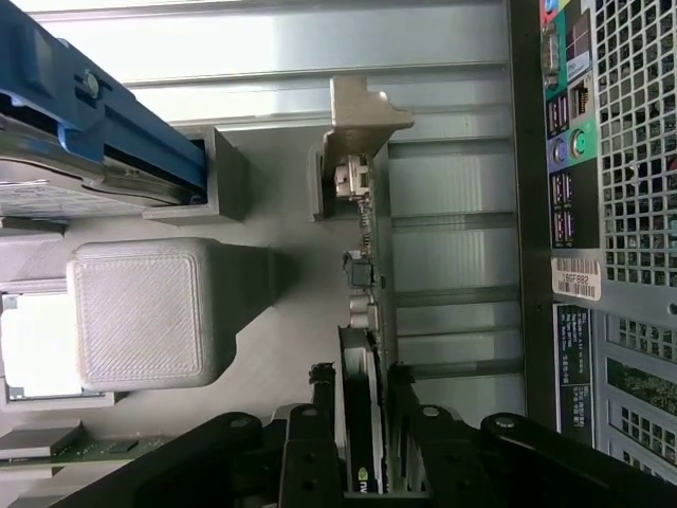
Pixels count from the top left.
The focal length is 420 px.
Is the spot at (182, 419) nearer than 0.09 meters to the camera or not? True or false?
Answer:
false
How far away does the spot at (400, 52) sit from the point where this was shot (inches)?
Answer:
roughly 8.7 inches
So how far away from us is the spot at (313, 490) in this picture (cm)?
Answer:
roughly 7.3 centimeters
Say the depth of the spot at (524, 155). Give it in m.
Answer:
roughly 0.204 meters
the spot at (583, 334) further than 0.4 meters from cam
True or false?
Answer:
false
